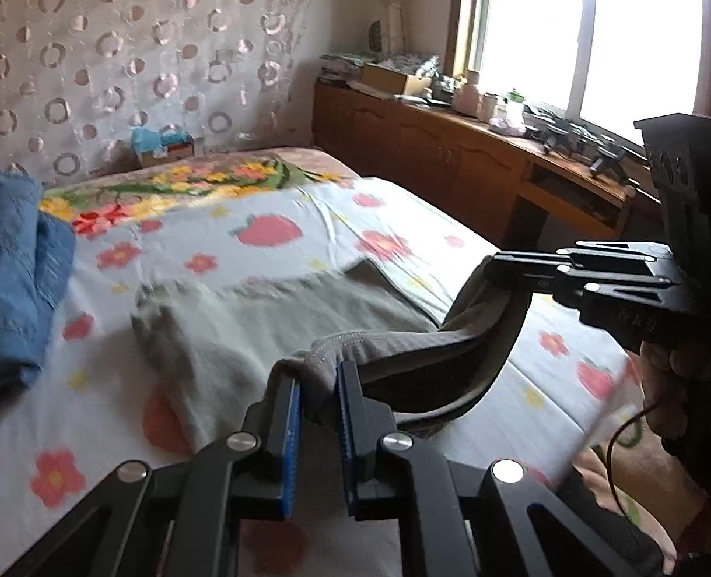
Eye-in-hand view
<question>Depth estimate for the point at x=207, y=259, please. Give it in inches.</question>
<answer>around 13.6 in</answer>
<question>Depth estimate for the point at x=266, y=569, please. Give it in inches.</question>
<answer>around 5.5 in</answer>
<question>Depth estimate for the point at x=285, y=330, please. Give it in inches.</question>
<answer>around 11.2 in</answer>
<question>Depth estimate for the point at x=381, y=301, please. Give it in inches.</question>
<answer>around 12.8 in</answer>
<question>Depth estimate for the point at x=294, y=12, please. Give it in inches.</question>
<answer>around 65.3 in</answer>
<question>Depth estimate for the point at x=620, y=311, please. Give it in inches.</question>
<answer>around 5.0 in</answer>
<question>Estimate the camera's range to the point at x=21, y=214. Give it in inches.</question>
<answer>around 8.0 in</answer>
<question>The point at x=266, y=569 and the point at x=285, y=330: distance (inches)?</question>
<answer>around 7.3 in</answer>
